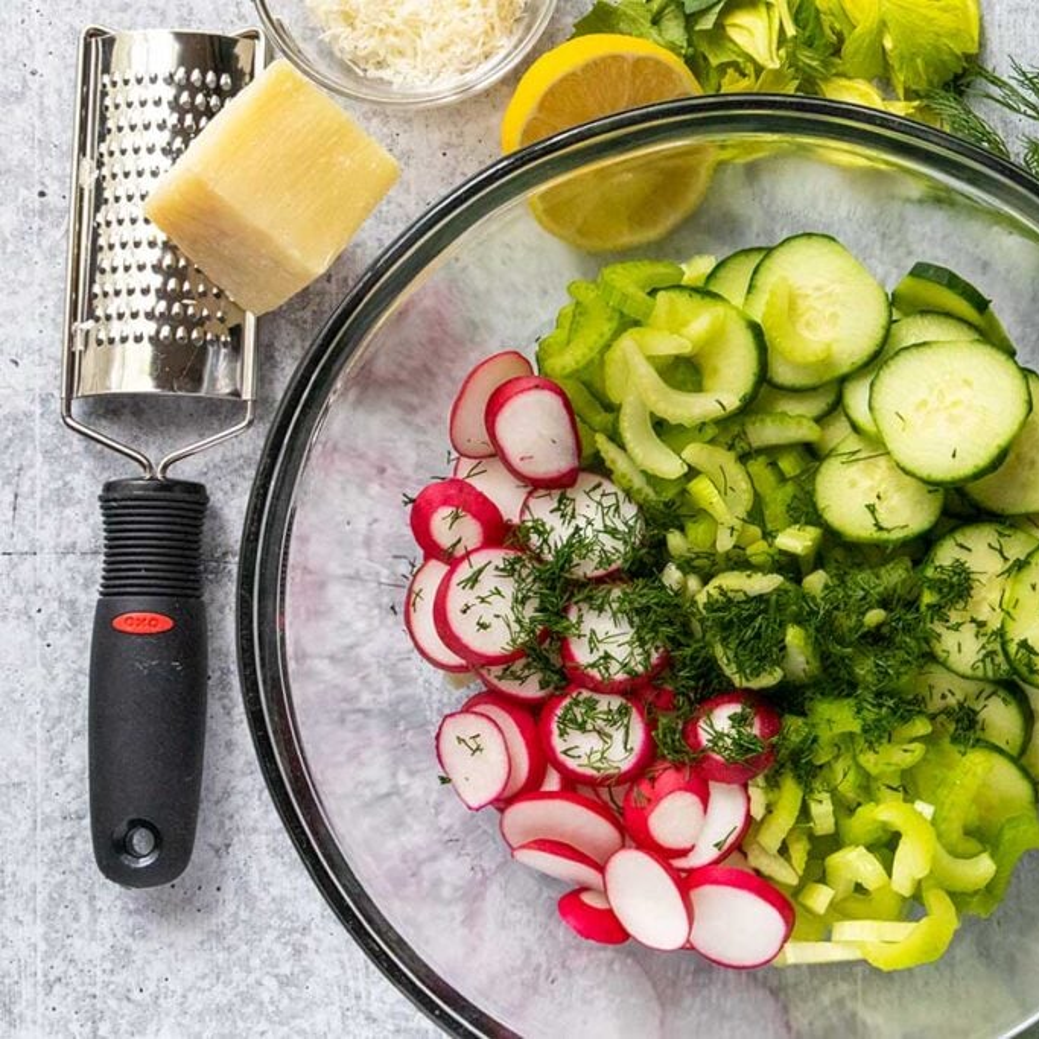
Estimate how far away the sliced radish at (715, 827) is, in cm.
64.5
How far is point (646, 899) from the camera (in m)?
0.64
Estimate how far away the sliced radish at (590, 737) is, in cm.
65.2
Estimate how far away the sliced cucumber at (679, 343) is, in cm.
63.8
